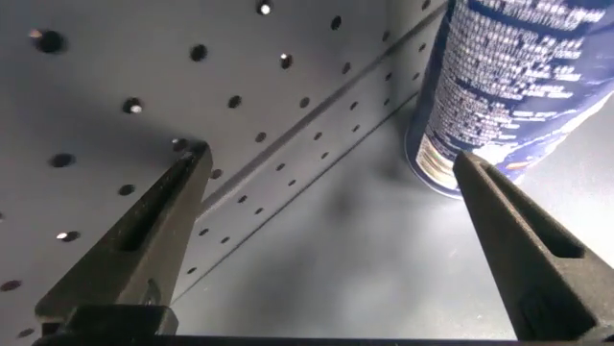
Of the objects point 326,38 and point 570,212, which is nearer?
point 326,38

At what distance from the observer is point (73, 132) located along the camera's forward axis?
84 mm

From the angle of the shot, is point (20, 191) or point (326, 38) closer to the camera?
point (20, 191)

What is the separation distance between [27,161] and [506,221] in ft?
0.44

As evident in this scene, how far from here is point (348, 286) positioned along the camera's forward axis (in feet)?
0.55

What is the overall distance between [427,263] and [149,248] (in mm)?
138

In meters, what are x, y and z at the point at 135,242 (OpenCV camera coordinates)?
(-0.046, 0.018, 0.084)

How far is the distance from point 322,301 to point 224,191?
79mm

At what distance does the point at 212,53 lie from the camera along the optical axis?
95mm

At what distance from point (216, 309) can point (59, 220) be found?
0.328 ft

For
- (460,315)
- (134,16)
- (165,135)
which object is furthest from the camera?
(460,315)

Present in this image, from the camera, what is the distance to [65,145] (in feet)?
0.28

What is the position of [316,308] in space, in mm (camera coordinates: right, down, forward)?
(5, 70, 165)

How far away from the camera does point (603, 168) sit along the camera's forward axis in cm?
17.0

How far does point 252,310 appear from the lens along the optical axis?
17.1cm

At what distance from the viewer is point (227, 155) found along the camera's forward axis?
131 millimetres

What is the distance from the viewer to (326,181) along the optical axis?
19.2cm

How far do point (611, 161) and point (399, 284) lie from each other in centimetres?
13.5

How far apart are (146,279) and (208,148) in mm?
55

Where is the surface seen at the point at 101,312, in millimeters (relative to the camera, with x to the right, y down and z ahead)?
(-42, 28, 64)

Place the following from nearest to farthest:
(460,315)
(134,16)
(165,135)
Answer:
(134,16) → (165,135) → (460,315)

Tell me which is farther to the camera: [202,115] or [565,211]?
[565,211]

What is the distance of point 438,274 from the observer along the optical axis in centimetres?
16.2
